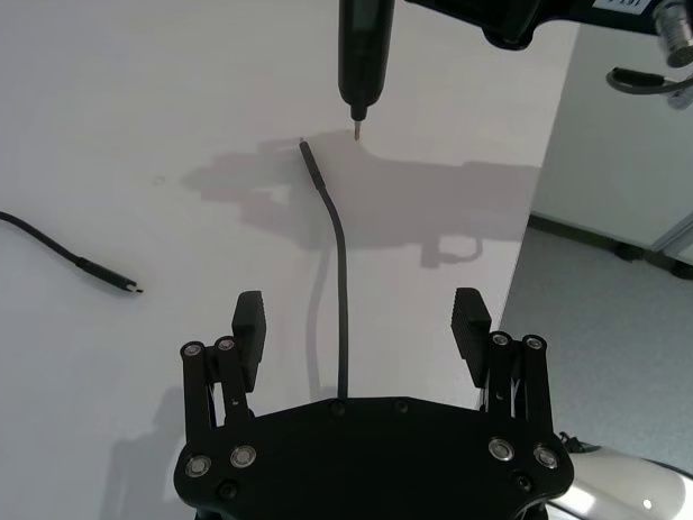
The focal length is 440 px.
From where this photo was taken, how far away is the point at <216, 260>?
0.266 m.
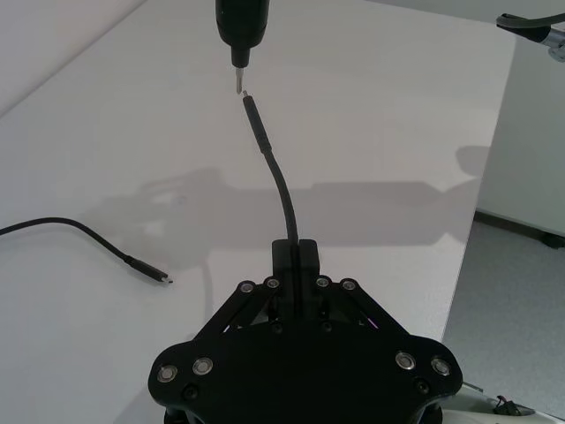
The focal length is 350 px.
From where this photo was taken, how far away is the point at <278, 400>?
0.093 m.
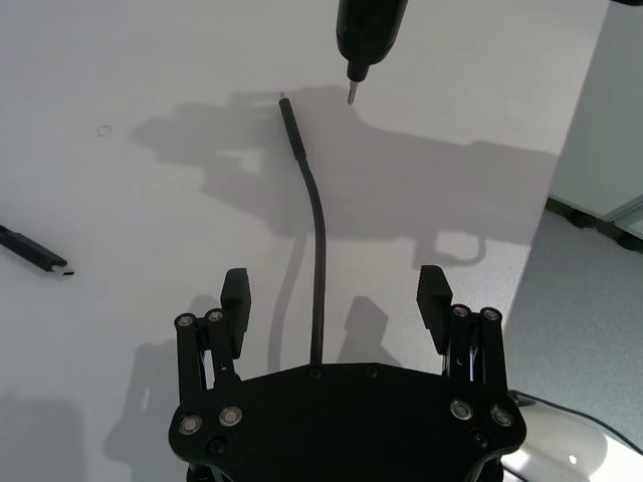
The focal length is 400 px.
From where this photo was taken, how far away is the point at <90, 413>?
0.164 m.
